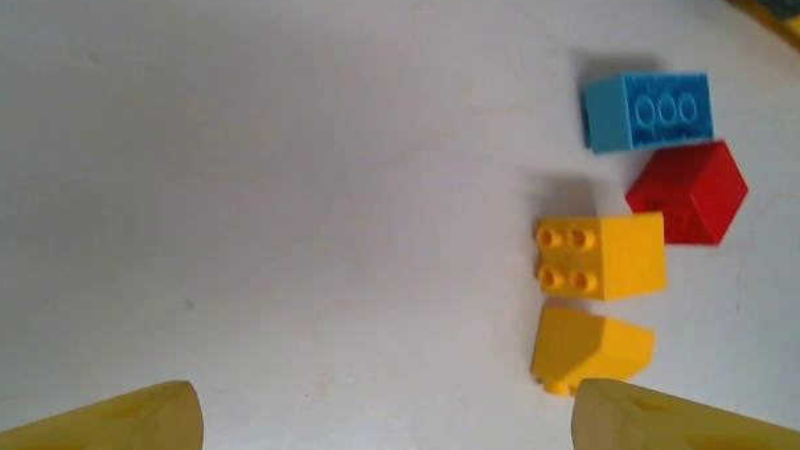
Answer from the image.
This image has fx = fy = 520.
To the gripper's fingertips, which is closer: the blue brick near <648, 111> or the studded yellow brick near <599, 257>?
studded yellow brick

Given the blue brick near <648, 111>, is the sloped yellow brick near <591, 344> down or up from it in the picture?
down

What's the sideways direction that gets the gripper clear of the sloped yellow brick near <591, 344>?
left

